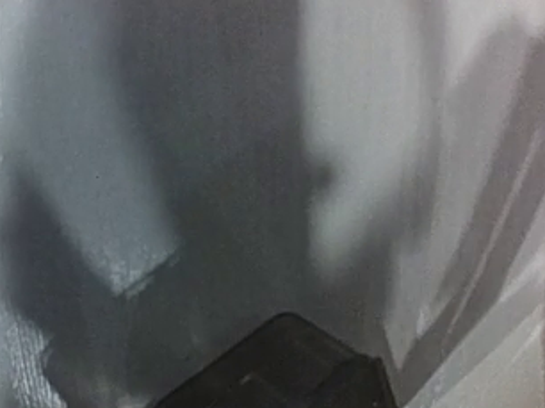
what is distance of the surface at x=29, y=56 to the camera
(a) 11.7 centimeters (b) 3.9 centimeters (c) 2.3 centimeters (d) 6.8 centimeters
(d)
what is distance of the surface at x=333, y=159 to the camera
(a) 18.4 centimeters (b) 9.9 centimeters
(b)
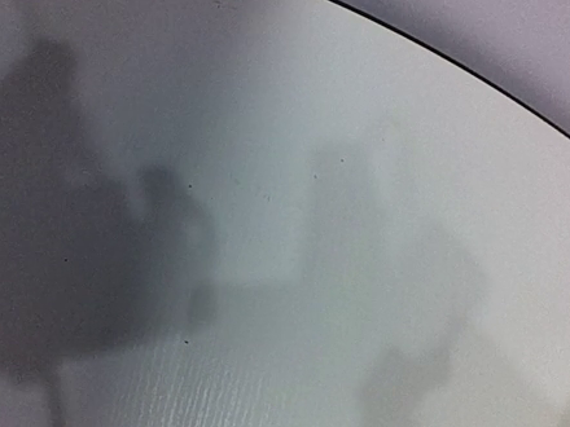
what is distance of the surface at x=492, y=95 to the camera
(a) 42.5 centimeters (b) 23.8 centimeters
(a)
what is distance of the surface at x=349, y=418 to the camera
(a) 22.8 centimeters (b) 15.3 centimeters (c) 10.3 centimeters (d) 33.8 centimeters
(a)
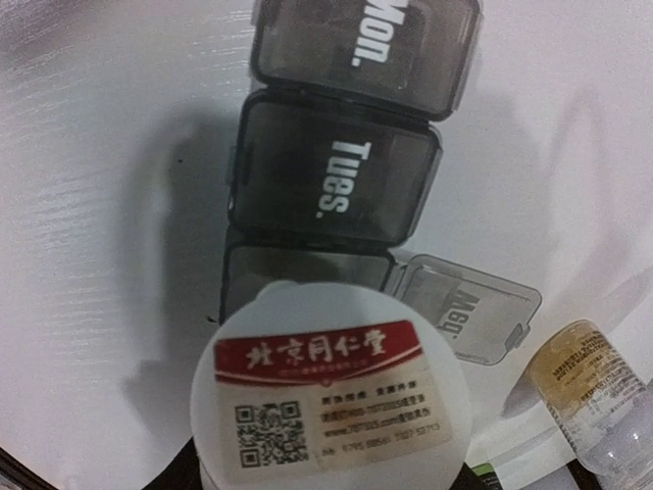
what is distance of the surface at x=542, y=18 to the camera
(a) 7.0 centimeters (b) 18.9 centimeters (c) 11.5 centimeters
(a)
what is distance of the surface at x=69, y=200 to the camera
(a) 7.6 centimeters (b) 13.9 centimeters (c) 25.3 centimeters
(a)
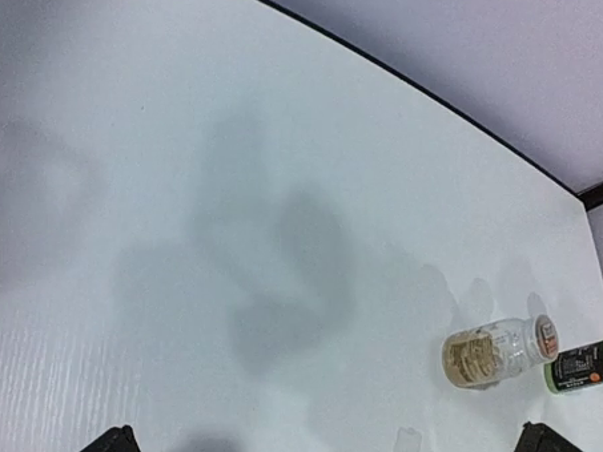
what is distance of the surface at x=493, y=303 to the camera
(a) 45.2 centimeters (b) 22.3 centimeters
(a)
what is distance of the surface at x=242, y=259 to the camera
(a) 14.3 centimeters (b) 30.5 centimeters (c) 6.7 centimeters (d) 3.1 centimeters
(b)
